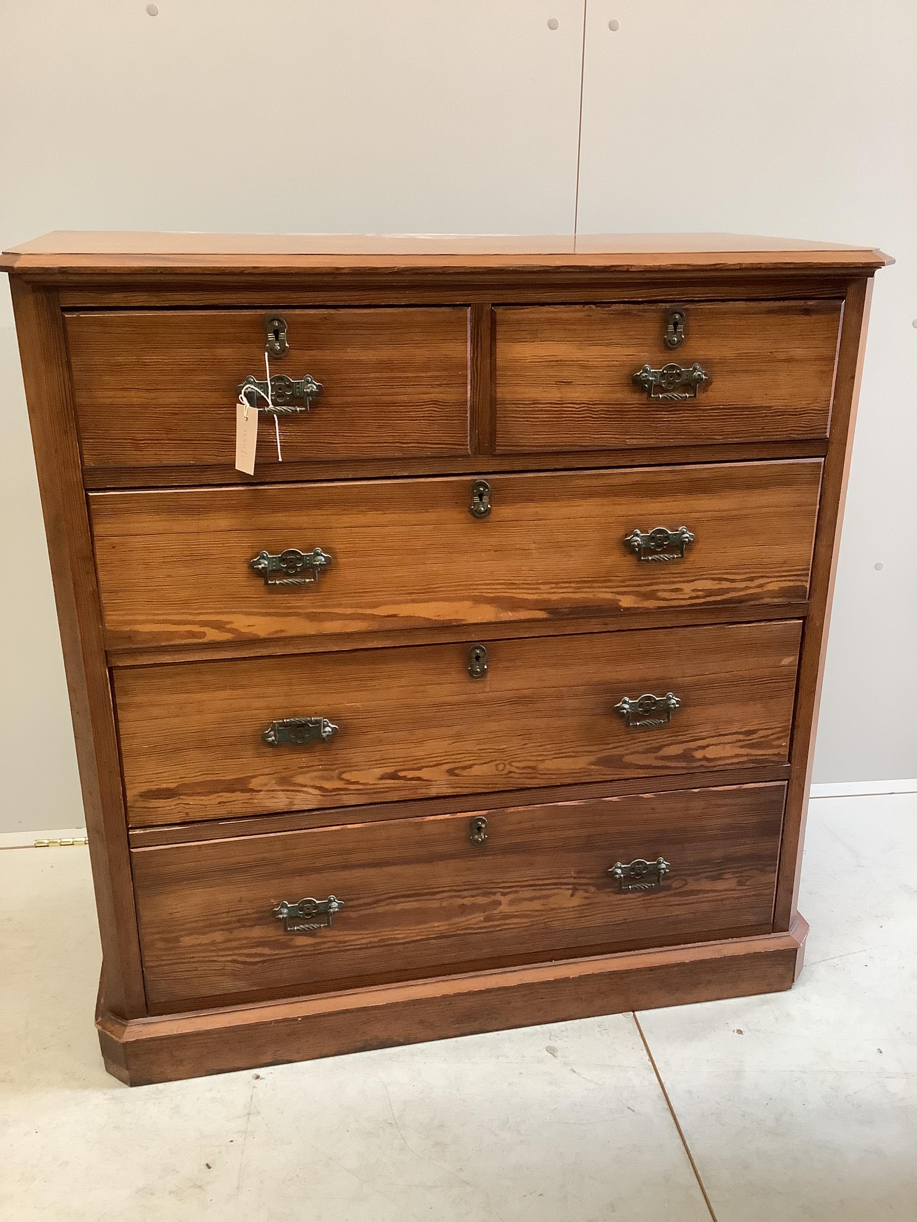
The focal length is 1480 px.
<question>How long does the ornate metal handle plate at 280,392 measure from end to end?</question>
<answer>0.10 m</answer>
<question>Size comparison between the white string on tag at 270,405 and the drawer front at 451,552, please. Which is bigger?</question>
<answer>The drawer front</answer>
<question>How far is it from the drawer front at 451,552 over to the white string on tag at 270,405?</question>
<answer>0.31 m</answer>
